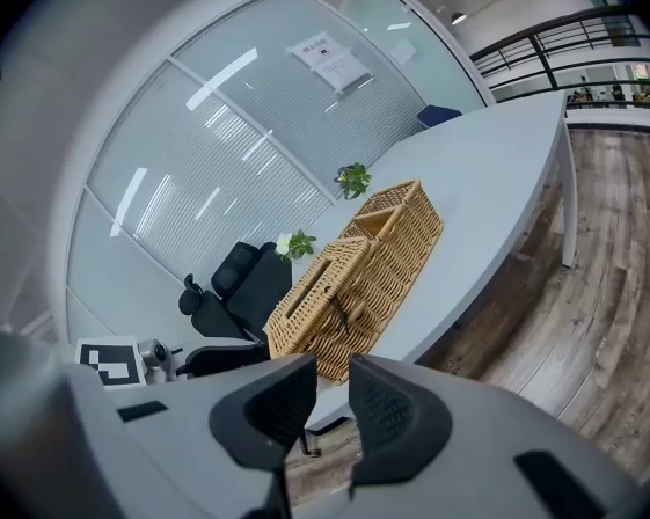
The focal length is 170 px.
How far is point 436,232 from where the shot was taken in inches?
9.37

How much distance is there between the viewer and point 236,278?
3.197ft

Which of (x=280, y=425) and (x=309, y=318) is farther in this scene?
(x=309, y=318)

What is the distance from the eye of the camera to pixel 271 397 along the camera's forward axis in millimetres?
61

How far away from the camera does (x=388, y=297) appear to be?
0.716 ft

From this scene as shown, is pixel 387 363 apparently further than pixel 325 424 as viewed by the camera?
No

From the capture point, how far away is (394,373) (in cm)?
7.0

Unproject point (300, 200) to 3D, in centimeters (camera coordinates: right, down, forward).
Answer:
(-15.2, -36.4, 105.9)

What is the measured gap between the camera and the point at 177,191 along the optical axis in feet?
2.907

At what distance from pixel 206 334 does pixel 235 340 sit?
1045 mm

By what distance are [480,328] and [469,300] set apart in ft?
2.569

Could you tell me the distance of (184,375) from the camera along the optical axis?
13.6 cm

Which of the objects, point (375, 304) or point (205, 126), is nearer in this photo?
point (375, 304)

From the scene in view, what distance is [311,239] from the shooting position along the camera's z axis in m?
0.510

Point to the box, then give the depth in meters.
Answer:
(356, 269), 0.194 meters

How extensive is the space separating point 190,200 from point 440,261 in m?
1.274

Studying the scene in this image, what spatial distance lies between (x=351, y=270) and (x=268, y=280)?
86.2 centimetres

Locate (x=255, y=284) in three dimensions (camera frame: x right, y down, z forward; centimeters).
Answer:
(-40.4, 14.2, 97.5)
